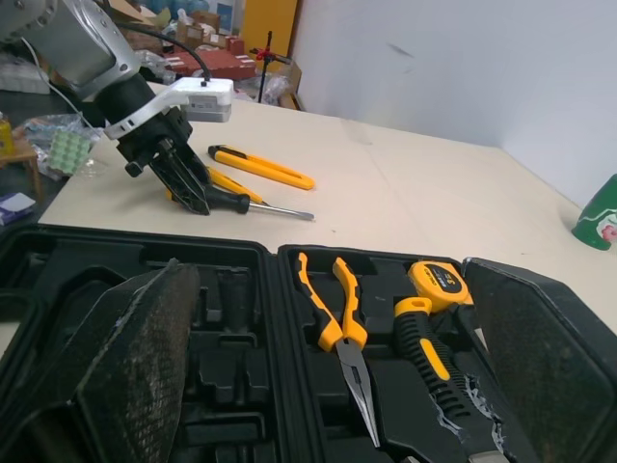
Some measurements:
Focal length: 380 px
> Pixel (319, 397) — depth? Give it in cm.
I'd say 22.1 cm.
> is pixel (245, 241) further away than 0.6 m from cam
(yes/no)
no
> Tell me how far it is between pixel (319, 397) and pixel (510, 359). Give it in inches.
The distance is about 6.5 in.
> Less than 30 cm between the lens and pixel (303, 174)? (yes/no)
no
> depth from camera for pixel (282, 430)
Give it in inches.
Maybe 7.8 in.
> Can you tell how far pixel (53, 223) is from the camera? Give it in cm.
Roughly 31.6 cm.
